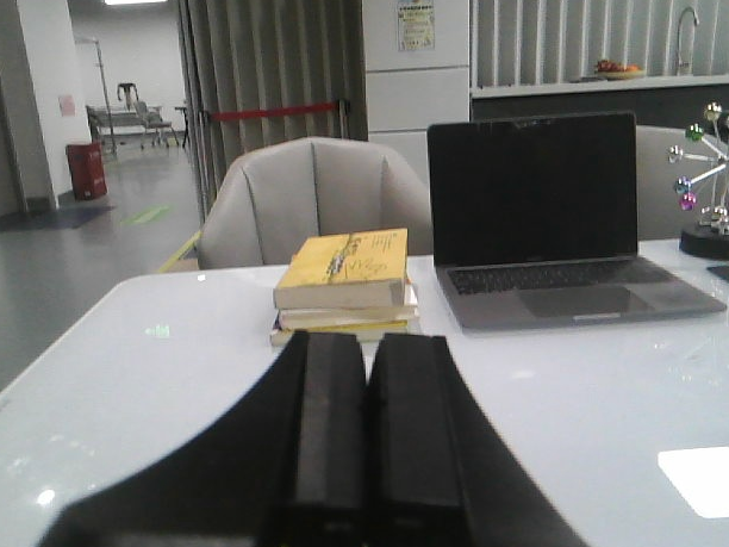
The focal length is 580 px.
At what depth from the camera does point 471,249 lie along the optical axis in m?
0.84

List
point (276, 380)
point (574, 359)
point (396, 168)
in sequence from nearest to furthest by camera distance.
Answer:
1. point (276, 380)
2. point (574, 359)
3. point (396, 168)

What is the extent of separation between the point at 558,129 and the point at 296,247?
1.872 ft

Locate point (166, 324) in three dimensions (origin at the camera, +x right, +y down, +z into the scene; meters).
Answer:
(-0.244, 0.063, 0.730)

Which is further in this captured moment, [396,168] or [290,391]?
[396,168]

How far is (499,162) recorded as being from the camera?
2.701 feet

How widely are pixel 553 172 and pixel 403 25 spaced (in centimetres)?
247.7

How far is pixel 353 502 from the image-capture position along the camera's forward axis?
73 mm

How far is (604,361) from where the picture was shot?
0.57 meters

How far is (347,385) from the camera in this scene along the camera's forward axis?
10.2 centimetres

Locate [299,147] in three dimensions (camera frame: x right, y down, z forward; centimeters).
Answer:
(-13.4, -26.1, 119.6)

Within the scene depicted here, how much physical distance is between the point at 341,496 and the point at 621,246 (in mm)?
863

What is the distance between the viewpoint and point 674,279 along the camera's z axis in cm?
74.7

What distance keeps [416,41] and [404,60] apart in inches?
4.46

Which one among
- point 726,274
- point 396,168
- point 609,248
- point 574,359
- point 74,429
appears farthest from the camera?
point 396,168

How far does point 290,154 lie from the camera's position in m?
1.18

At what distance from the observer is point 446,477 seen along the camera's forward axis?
0.07 meters

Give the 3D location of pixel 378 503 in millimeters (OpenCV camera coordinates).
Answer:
(2, 28, 72)

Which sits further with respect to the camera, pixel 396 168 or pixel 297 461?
pixel 396 168

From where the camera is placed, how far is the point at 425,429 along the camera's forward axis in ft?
0.28

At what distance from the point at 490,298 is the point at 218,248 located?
1.802 ft

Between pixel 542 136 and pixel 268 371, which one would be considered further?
pixel 542 136

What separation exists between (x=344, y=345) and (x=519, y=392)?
446 mm
